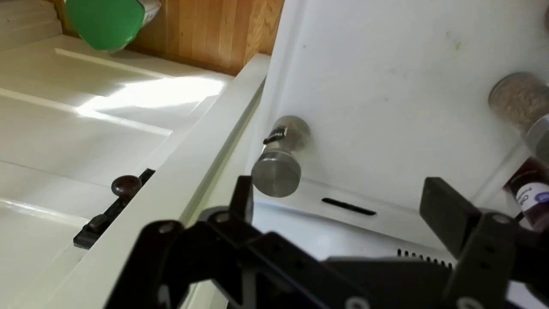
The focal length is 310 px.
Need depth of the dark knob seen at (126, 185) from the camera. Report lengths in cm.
64.7 cm
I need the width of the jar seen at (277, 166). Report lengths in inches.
1.5 in
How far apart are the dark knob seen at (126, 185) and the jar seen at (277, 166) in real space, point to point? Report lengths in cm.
48.4 cm
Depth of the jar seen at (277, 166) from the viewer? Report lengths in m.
0.277 m
